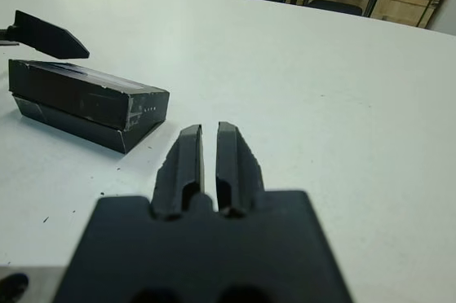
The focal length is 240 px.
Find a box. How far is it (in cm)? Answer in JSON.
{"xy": [68, 123], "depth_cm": 18.0}
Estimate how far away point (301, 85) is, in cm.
26.6
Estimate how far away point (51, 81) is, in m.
0.169
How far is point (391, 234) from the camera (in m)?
0.139
